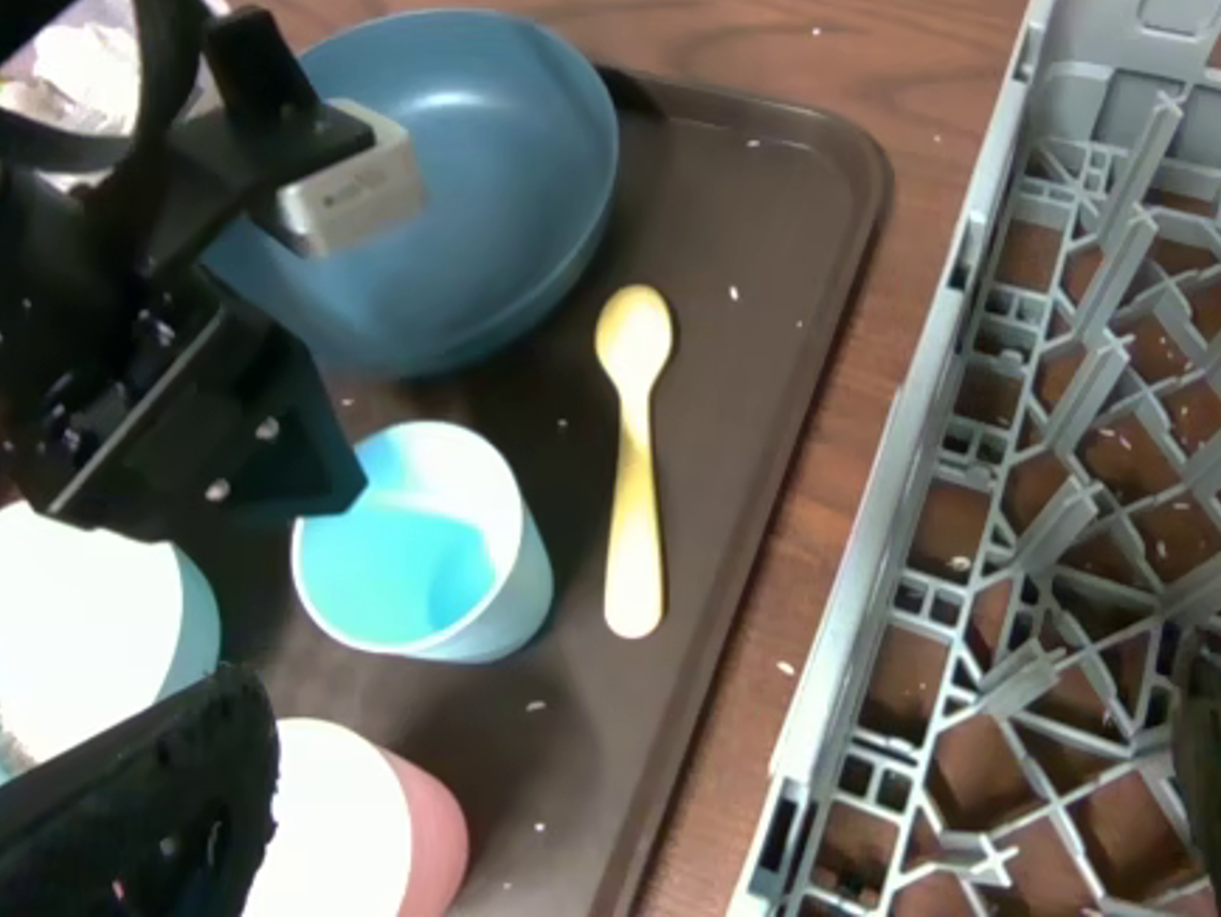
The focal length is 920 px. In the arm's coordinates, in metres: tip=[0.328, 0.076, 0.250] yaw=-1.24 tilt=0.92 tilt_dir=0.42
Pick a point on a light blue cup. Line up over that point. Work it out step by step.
Light blue cup: pixel (423, 566)
Where the gripper would land: (775, 827)
Error right in the image ≈ -0.130 m
Error up in the image ≈ 0.089 m
Image right, in the arm's axes = (cos(yaw), sin(yaw)) = (cos(-1.24), sin(-1.24)) = (0.325, -0.946)
Image up, in the arm's axes = (-sin(yaw), cos(yaw)) = (0.946, 0.325)
Move = error right × image right + error up × image up = -0.130 × (0.325, -0.946) + 0.089 × (0.946, 0.325) = (0.042, 0.152) m
Goal = tip + move = (0.328, 0.076) + (0.042, 0.152) = (0.370, 0.228) m
Length of the move = √(0.042² + 0.152²) = 0.158 m
Lined up already (within 0.02 m)? 0.158 ≥ 0.02, so no
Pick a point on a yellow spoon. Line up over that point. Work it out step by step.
Yellow spoon: pixel (637, 313)
Where the gripper would land: (775, 827)
Error right in the image ≈ -0.062 m
Error up in the image ≈ 0.215 m
Image right, in the arm's axes = (cos(yaw), sin(yaw)) = (cos(-1.24), sin(-1.24)) = (0.325, -0.946)
Image up, in the arm's axes = (-sin(yaw), cos(yaw)) = (0.946, 0.325)
Move = error right × image right + error up × image up = -0.062 × (0.325, -0.946) + 0.215 × (0.946, 0.325) = (0.183, 0.129) m
Goal = tip + move = (0.328, 0.076) + (0.183, 0.129) = (0.511, 0.205) m
Length of the move = √(0.183² + 0.129²) = 0.224 m
Lined up already (within 0.02 m)? 0.224 ≥ 0.02, so no
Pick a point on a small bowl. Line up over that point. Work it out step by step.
Small bowl: pixel (406, 308)
Where the gripper would land: (775, 827)
Error right in the image ≈ -0.173 m
Error up in the image ≈ 0.226 m
Image right, in the arm's axes = (cos(yaw), sin(yaw)) = (cos(-1.24), sin(-1.24)) = (0.325, -0.946)
Image up, in the arm's axes = (-sin(yaw), cos(yaw)) = (0.946, 0.325)
Move = error right × image right + error up × image up = -0.173 × (0.325, -0.946) + 0.226 × (0.946, 0.325) = (0.158, 0.237) m
Goal = tip + move = (0.328, 0.076) + (0.158, 0.237) = (0.486, 0.313) m
Length of the move = √(0.158² + 0.237²) = 0.285 m
Lined up already (within 0.02 m)? 0.285 ≥ 0.02, so no
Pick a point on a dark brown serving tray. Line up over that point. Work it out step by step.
Dark brown serving tray: pixel (755, 175)
Where the gripper would land: (775, 827)
Error right in the image ≈ -0.008 m
Error up in the image ≈ 0.294 m
Image right, in the arm's axes = (cos(yaw), sin(yaw)) = (cos(-1.24), sin(-1.24)) = (0.325, -0.946)
Image up, in the arm's axes = (-sin(yaw), cos(yaw)) = (0.946, 0.325)
Move = error right × image right + error up × image up = -0.008 × (0.325, -0.946) + 0.294 × (0.946, 0.325) = (0.276, 0.103) m
Goal = tip + move = (0.328, 0.076) + (0.276, 0.103) = (0.604, 0.179) m
Length of the move = √(0.276² + 0.103²) = 0.295 m
Lined up already (within 0.02 m)? 0.295 ≥ 0.02, so no
